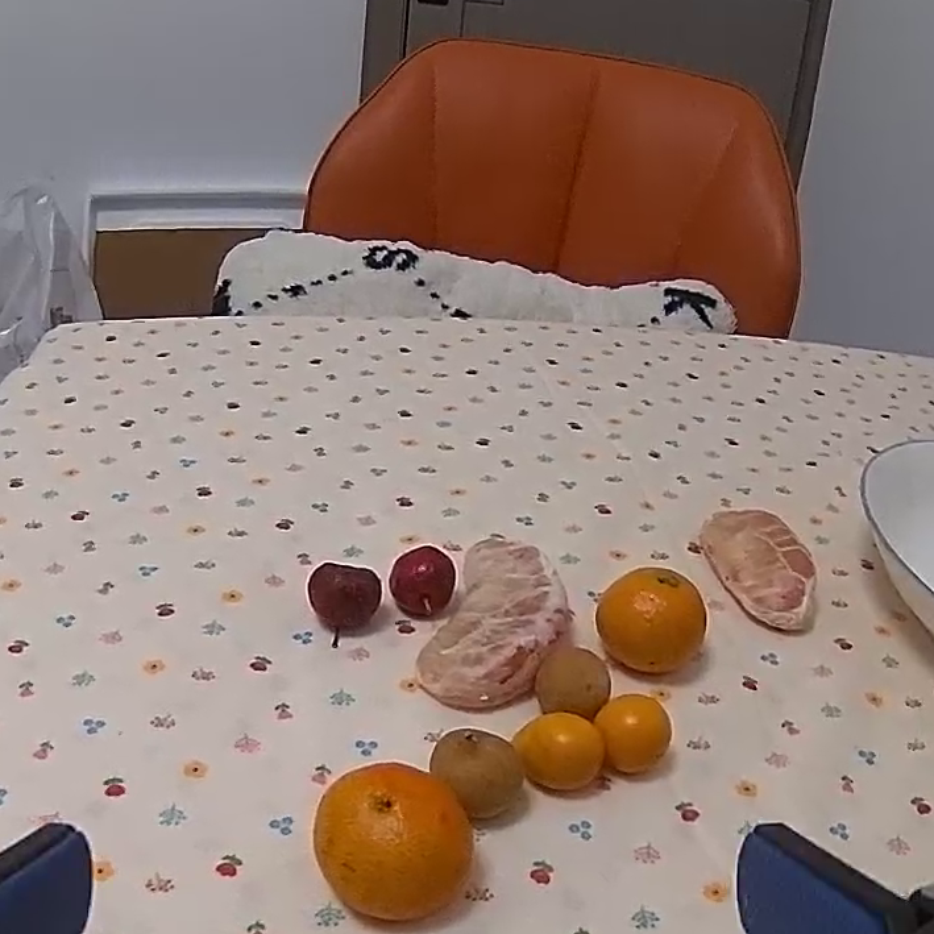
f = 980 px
Prompt: The large orange at (389, 827) stays put; if you carried the small orange at (652, 614) there, would you move it right or left across the image?
Response: Left.

Prompt: in the photo, does the peeled pomelo segment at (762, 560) have to go down or up to get to the kiwi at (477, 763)?
Response: Down.

Prompt: Does the kiwi appear to the left or to the right of the small orange at (652, 614) in the frame?
Response: Left.

Prompt: Fingers open to 0.03 metres. Is the large orange at (389, 827) too wide for them? (Y/N)
Response: Y.

